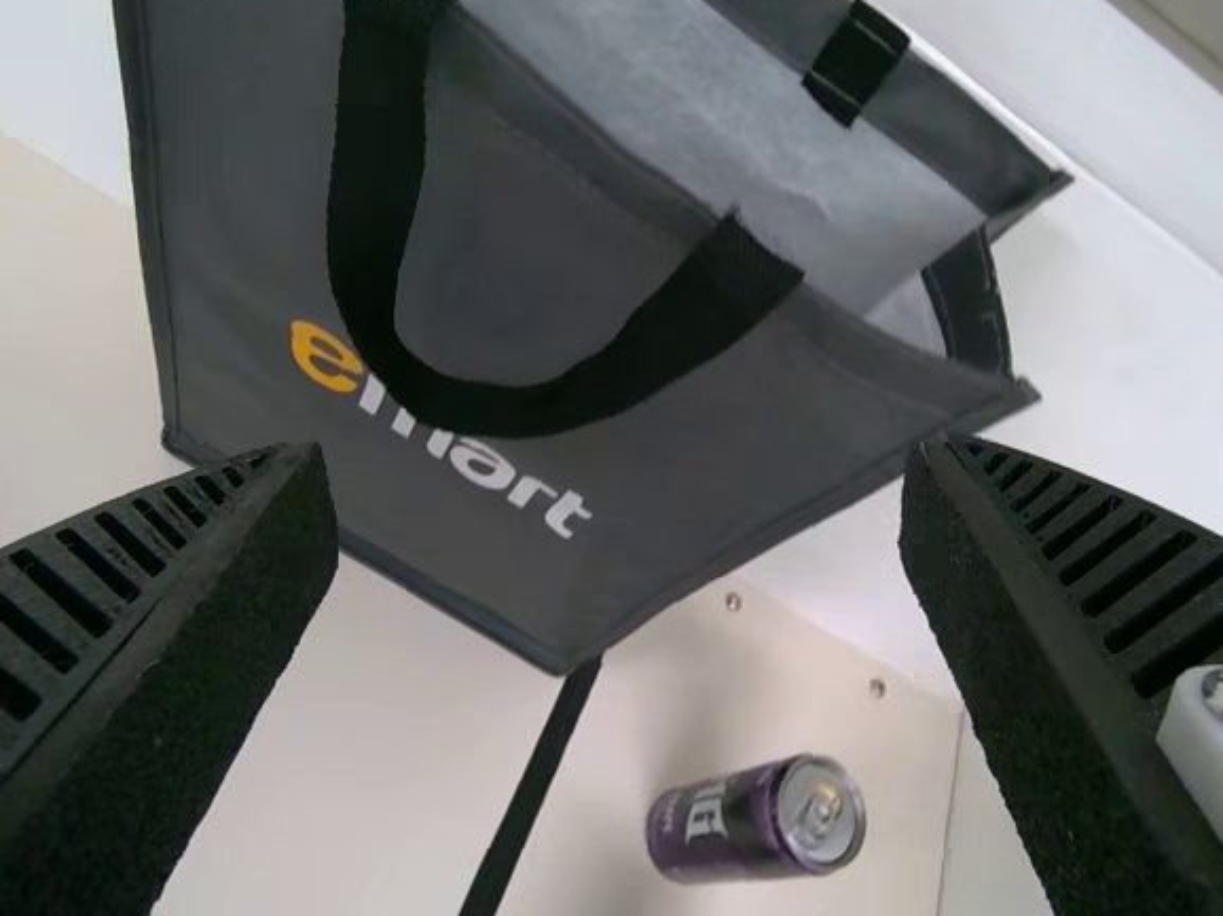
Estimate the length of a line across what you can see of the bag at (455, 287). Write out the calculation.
Actual size ≈ 36.6 cm
Edge pixels: (147, 287), (991, 287)
Apparent size = 991 - 147 = 844 px
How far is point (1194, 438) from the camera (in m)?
0.42
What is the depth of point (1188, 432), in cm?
41.8
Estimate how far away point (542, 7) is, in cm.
33.1
